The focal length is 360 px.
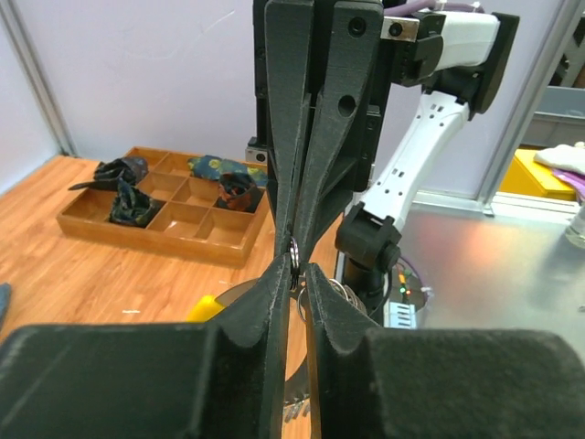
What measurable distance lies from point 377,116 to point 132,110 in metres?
0.786

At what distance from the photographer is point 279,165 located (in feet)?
0.537

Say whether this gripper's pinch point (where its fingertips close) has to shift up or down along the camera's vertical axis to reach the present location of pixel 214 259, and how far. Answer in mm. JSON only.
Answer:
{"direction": "down", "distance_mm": 44}

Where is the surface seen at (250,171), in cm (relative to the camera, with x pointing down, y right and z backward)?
(-11.1, -10.3, -77.8)

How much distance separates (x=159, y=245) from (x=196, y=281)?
0.098m

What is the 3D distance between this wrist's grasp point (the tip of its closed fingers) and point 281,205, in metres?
0.030

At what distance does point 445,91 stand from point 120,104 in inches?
27.57

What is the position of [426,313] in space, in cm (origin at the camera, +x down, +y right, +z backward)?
(14.2, 20.1, -55.9)

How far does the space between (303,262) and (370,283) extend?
0.405 m

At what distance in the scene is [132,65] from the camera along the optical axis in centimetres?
75.1

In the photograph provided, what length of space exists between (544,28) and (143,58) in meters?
0.747

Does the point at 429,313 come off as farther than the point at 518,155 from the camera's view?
No

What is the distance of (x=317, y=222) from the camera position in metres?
0.175

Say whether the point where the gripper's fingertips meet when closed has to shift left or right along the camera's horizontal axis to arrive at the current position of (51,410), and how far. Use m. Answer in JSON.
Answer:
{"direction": "left", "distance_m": 0.020}

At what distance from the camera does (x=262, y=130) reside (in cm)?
21.4

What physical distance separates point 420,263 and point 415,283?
0.184 ft

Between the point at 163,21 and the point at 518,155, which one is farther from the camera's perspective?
the point at 518,155

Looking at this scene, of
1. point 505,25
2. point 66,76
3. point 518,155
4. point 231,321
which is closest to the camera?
point 231,321

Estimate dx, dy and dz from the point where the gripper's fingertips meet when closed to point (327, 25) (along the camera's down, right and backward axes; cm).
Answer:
(-10.6, 1.4, -0.9)

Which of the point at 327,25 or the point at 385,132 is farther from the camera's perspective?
the point at 385,132

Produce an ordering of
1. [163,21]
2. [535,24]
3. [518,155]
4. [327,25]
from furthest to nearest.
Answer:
[518,155], [163,21], [535,24], [327,25]

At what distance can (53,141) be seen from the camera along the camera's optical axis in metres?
0.883

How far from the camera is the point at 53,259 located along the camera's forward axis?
0.611 metres

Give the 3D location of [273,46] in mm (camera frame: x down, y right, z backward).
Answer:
(-79, -11, -160)

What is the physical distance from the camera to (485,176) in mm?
756

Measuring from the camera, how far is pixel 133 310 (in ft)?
1.775

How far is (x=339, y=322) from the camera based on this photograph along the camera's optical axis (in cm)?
8.4
